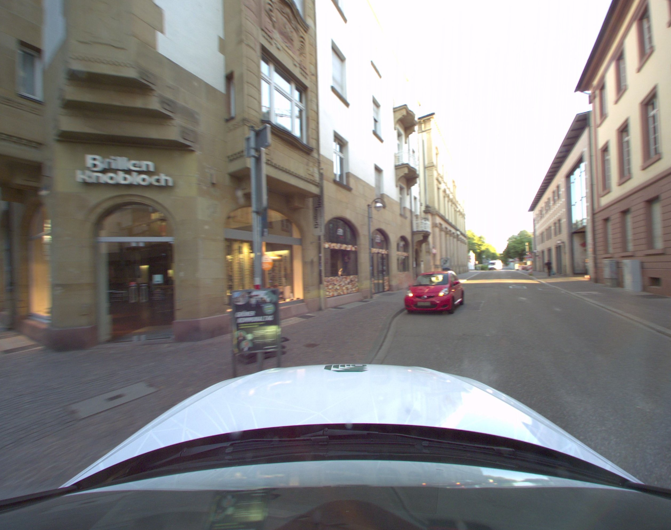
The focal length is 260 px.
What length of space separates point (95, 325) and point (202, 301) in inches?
81.3

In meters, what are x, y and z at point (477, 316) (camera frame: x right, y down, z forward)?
(4.27, 1.53, 7.64)

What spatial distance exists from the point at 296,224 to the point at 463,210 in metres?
49.4

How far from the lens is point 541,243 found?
4114cm

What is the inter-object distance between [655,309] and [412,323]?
7.66m

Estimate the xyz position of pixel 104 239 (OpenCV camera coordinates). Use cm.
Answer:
(-497, -55, 572)

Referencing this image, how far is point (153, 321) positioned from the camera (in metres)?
8.35

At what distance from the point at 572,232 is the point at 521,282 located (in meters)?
8.57

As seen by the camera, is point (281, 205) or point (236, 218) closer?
point (281, 205)

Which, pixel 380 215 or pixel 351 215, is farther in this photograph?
pixel 380 215

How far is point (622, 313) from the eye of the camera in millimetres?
7449

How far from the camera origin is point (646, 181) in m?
10.9

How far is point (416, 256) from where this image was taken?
71.5ft

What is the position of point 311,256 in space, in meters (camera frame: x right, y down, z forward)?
(-0.85, -0.29, 9.25)

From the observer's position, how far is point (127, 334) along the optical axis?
21.7 ft

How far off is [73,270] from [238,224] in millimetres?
4529

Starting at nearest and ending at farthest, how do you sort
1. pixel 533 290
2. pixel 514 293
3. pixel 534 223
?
pixel 514 293, pixel 533 290, pixel 534 223

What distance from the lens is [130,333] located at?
6617 millimetres

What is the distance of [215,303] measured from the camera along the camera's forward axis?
618cm

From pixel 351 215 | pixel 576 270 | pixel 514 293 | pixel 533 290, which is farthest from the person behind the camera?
pixel 576 270

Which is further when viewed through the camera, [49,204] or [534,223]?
[534,223]

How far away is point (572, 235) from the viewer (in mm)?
23795

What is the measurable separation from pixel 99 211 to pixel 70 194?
0.55m
